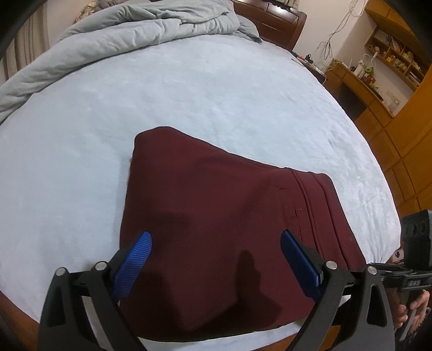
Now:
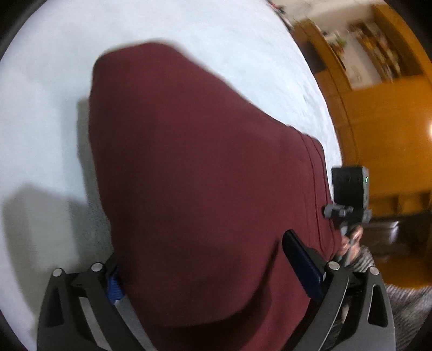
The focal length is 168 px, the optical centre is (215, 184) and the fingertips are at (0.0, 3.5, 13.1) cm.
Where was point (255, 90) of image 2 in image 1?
[268, 146]
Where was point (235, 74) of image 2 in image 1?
[245, 137]
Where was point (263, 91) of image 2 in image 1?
[278, 146]
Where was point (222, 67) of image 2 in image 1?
[232, 133]
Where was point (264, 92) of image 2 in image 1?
[278, 146]
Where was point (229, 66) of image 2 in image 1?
[241, 130]
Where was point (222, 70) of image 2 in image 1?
[231, 135]
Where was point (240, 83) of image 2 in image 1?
[251, 143]
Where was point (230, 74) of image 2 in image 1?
[239, 138]
